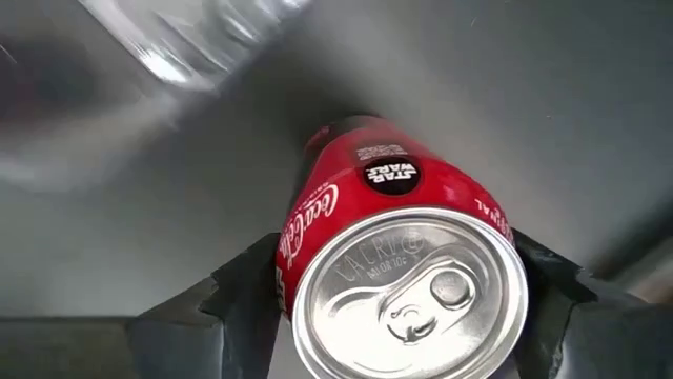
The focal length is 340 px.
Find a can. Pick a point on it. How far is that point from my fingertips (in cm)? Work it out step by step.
Where the fingertips would meet: at (375, 251), depth ~ 10.9 cm
Can: at (401, 274), depth ~ 7.7 cm
Ahead = object depth - fingertip depth = 7.7 - 10.9 = -3.2 cm
Right of the fingertips ~ 0.3 cm
Down from the fingertips ~ 0.0 cm
Straight-line distance = sqrt(ahead**2 + right**2 + down**2) = sqrt((-3.2)**2 + 0.3**2 + 0.0**2) = 3.2 cm
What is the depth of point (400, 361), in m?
0.083
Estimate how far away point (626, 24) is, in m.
0.186
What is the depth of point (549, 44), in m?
0.187
